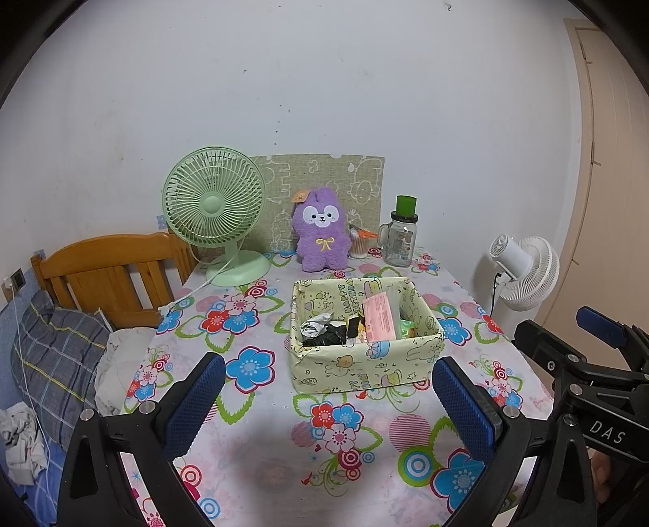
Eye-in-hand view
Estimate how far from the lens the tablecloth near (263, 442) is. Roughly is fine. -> About 0.26 m
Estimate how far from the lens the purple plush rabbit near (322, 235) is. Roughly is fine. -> About 0.60 m
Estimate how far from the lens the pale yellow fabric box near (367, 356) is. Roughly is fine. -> About 0.28 m
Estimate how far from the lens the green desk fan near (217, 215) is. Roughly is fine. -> About 0.43 m
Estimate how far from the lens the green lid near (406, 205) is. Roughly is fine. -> About 0.58 m
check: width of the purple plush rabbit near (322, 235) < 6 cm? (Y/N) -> N
